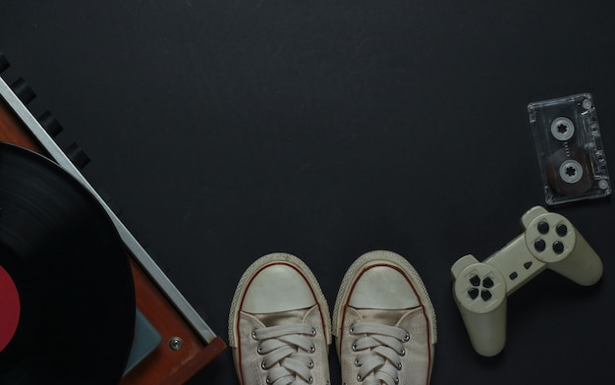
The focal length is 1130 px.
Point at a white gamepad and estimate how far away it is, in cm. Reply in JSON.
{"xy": [516, 271], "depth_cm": 104.4}
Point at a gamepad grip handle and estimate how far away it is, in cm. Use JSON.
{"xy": [486, 329], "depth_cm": 105.1}
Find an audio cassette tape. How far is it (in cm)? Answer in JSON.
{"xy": [569, 148], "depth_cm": 108.3}
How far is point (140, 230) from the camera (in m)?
1.076
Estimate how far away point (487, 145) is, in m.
1.094
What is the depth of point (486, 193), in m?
1.091
